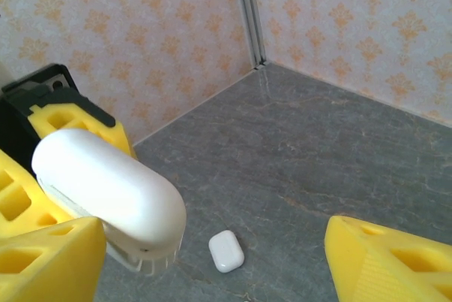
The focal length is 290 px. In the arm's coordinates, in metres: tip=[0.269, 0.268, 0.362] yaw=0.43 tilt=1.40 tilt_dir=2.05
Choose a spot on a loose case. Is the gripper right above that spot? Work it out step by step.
Loose case: at (226, 252)
Where the gripper would land: below the picture
Offset right in the picture ≈ -0.069 m
Offset up in the picture ≈ 0.178 m
Picture right, in the arm's axes = (cos(yaw), sin(yaw)) = (cos(0.43), sin(0.43)) = (0.909, 0.417)
Picture up, in the arm's axes = (-sin(yaw), cos(yaw)) = (-0.417, 0.909)
Move = offset right × picture right + offset up × picture up = -0.069 × (0.909, 0.417) + 0.178 × (-0.417, 0.909) = (-0.137, 0.133) m
Goal = tip + move = (0.269, 0.268) + (-0.137, 0.133) = (0.132, 0.401) m
Length of the move = √((-0.137)² + 0.133²) = 0.191 m
Lined up (within 0.02 m)? 0.191 ≥ 0.02, so no
